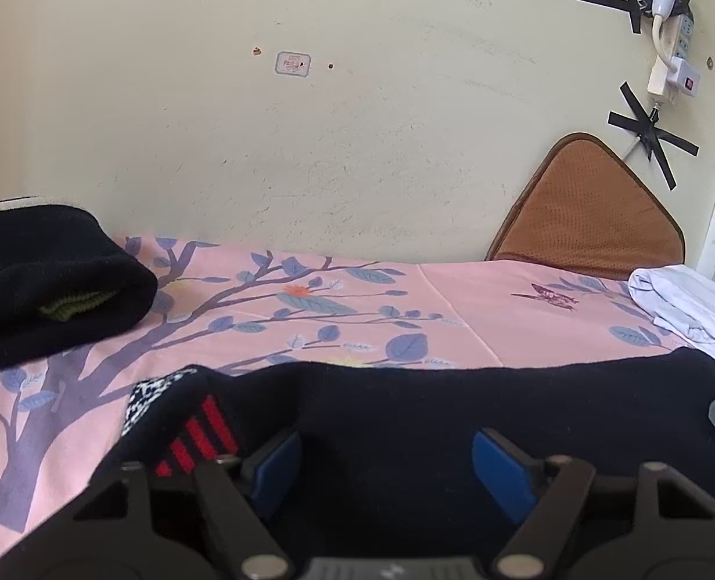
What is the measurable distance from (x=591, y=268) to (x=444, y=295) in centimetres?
27.7

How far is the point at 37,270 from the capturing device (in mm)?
225

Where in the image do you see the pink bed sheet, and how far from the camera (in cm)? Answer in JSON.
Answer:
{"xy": [439, 310], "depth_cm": 36.8}

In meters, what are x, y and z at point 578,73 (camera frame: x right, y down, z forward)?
(0.267, -0.282, 0.446)

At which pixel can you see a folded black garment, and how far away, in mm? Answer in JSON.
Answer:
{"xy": [21, 298], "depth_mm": 211}

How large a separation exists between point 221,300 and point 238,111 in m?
0.20

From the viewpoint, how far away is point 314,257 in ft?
1.50

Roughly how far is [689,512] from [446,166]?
17.53 inches

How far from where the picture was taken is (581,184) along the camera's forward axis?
0.49 m

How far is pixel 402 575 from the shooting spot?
0.175 ft

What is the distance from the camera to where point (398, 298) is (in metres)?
0.38

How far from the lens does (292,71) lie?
39.4 centimetres

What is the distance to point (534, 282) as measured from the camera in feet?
1.51

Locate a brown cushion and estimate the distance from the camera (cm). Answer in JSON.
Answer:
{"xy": [585, 211], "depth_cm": 50.8}

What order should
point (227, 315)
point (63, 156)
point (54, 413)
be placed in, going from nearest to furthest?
point (54, 413), point (227, 315), point (63, 156)

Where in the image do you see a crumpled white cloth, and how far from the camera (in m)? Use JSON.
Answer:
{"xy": [706, 316], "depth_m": 0.370}

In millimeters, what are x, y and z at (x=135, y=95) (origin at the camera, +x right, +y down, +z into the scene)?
(-226, -202, 366)

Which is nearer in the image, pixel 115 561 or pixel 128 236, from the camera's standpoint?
pixel 115 561

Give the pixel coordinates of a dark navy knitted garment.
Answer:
(498, 420)

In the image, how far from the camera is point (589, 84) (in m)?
0.45

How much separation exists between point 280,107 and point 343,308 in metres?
0.22
